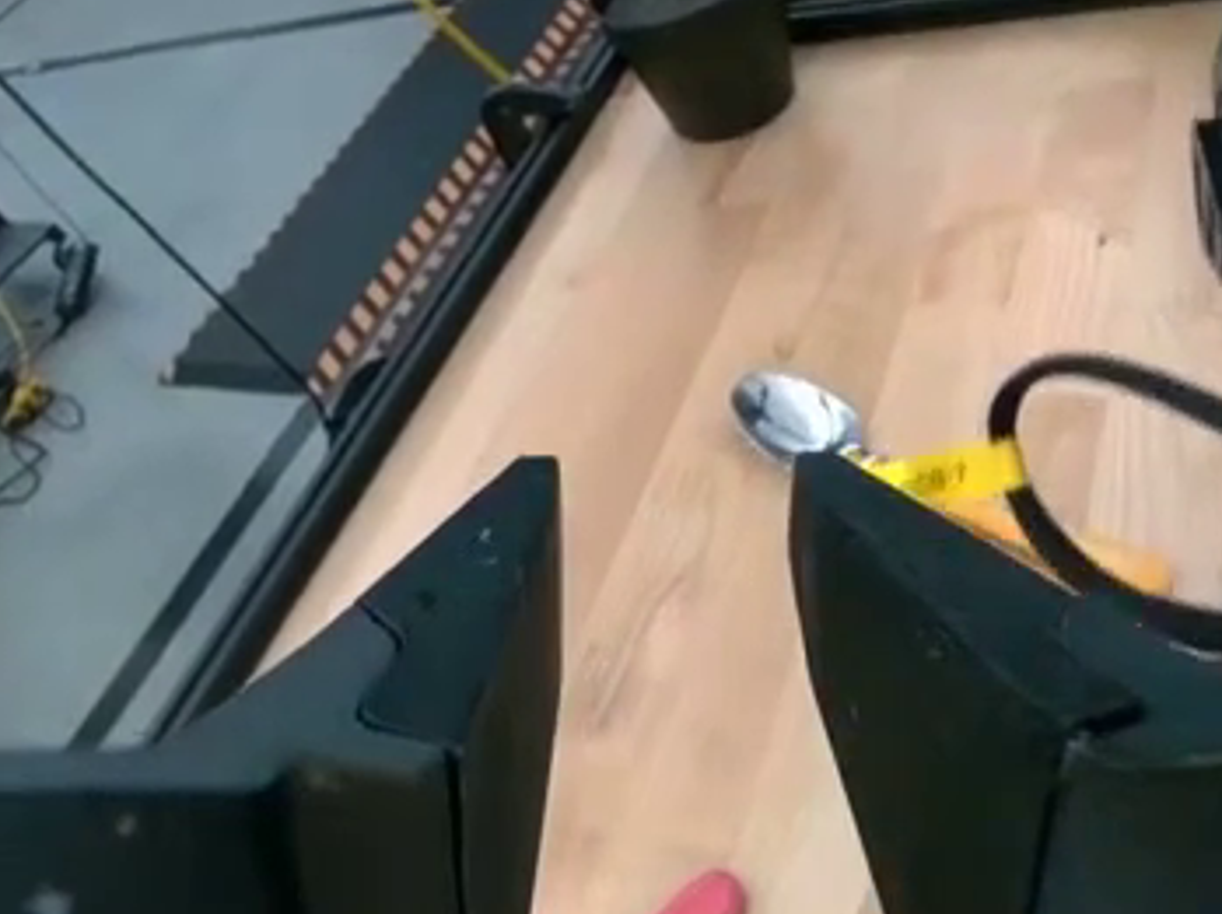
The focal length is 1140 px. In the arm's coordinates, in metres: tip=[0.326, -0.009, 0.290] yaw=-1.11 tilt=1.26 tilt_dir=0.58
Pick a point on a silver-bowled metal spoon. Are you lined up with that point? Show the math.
Silver-bowled metal spoon: at (796, 418)
Spot straight below the gripper: below the picture
Gap right in the picture ≈ -0.020 m
Gap up in the picture ≈ 0.275 m
Picture right, in the arm's axes = (cos(yaw), sin(yaw)) = (cos(-1.11), sin(-1.11)) = (0.445, -0.896)
Picture up, in the arm's axes = (-sin(yaw), cos(yaw)) = (0.896, 0.445)
Move = gap right * picture right + gap up * picture up = -0.020 * (0.445, -0.896) + 0.275 * (0.896, 0.445) = (0.238, 0.140) m
Goal = tip + move = (0.326, -0.009) + (0.238, 0.140) = (0.564, 0.131) m
Length of the move = sqrt(0.238^2 + 0.140^2) = 0.276 m
Lined up (within 0.02 m)? 0.276 >= 0.02, so no
